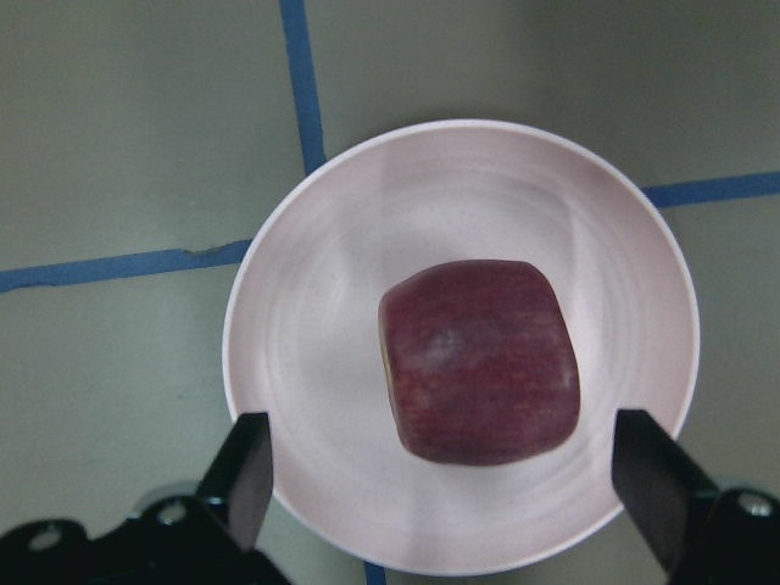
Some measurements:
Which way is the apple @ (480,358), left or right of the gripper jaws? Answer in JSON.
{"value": "right"}
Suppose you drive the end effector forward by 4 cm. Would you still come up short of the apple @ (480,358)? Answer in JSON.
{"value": false}
